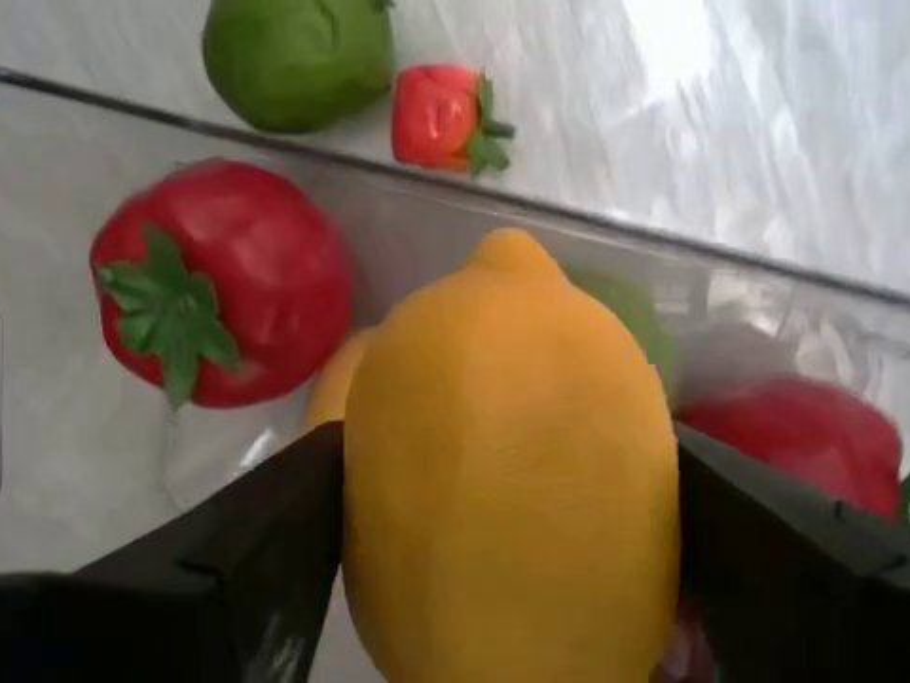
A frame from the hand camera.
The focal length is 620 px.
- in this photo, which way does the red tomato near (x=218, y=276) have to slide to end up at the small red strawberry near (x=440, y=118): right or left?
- right
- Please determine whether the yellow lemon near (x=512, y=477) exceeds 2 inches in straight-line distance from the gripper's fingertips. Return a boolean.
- false
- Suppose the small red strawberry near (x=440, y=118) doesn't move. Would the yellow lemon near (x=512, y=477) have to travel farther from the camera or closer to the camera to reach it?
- farther
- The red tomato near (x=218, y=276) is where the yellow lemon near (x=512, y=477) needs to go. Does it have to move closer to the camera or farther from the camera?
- farther
